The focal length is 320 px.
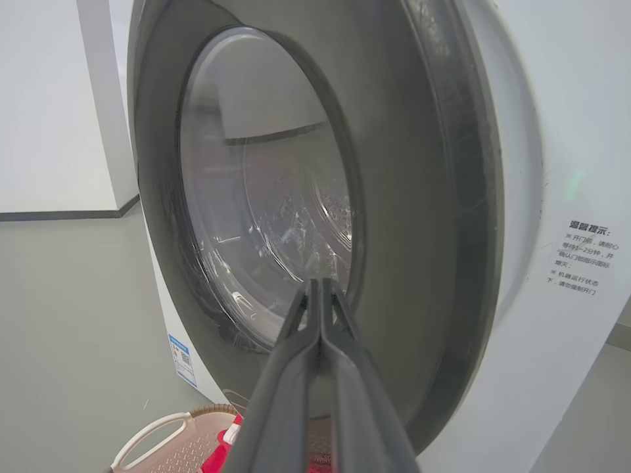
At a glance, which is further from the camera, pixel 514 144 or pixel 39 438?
pixel 39 438

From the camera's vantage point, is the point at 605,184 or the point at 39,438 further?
the point at 39,438

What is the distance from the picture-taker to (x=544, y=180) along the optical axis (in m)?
0.22

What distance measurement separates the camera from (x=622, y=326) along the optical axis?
854mm

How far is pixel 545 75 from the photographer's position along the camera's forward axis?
0.20m

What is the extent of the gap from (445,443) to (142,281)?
3.666ft

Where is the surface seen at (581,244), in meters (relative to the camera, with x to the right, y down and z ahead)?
(0.173, 0.005, 0.209)

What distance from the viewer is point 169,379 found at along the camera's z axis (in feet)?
2.35

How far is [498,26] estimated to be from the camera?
0.698 feet

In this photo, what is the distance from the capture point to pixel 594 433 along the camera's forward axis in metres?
0.58

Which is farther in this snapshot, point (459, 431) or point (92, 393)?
point (92, 393)

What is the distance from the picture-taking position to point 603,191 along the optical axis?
0.20 meters

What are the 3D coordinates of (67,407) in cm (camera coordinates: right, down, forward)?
(-54.1, 37.1, 64.3)

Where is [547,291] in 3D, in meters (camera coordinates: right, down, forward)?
(0.167, 0.040, 0.230)

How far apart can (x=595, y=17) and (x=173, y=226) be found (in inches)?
17.56

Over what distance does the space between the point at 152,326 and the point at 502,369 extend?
91.8cm

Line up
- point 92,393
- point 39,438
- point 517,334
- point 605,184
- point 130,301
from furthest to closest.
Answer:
point 130,301, point 92,393, point 39,438, point 517,334, point 605,184

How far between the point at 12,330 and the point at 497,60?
1.21 meters

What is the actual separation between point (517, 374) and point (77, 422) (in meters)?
0.80

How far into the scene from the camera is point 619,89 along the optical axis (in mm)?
180

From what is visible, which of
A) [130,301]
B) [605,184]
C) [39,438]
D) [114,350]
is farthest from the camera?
[130,301]

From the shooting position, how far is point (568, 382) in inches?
9.24

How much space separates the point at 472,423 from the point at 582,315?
0.15 meters
